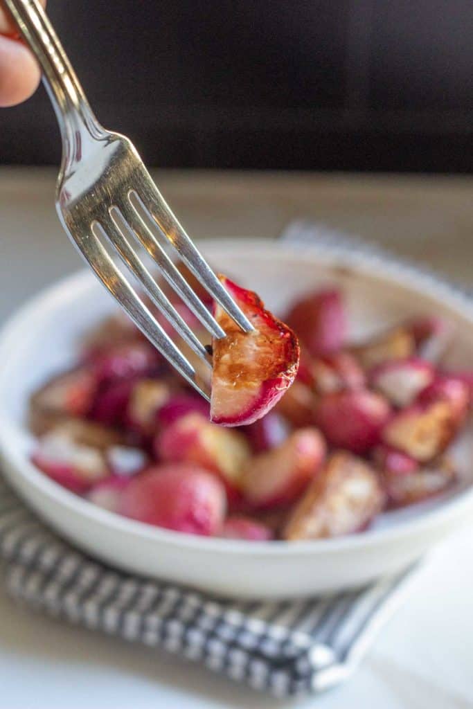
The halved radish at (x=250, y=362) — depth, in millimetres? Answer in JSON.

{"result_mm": 341}

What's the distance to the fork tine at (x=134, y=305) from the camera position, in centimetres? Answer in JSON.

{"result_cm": 34.8}

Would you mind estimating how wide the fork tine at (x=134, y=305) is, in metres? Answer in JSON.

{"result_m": 0.004}

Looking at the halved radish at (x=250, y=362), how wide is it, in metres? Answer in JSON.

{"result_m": 0.019}

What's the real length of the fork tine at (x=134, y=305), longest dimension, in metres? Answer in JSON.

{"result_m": 0.053}

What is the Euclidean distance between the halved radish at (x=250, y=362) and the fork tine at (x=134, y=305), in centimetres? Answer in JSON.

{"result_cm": 3.1}

